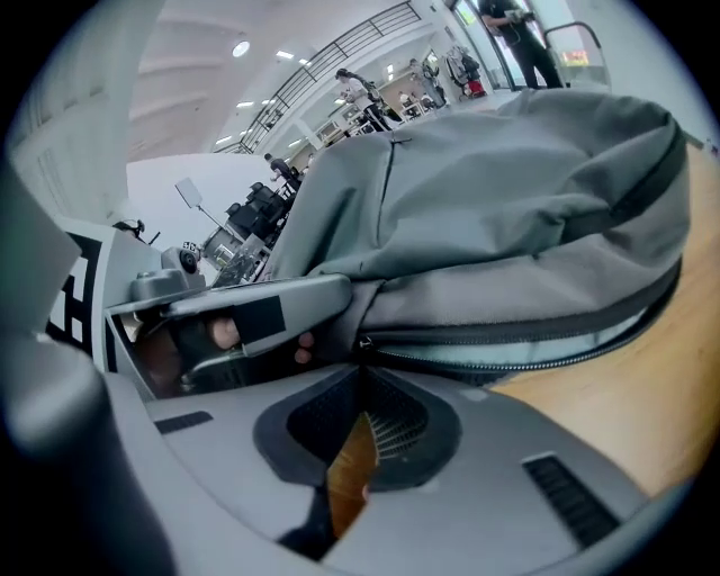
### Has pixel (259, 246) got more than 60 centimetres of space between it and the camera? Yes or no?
Yes

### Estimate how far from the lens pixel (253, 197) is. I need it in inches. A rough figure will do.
Approximately 112 inches

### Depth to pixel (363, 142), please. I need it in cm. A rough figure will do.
Approximately 21 centimetres

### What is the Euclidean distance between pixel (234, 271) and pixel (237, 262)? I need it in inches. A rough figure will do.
Approximately 3 inches

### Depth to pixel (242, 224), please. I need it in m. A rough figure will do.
Approximately 2.55 metres

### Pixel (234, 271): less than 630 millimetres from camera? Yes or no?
No

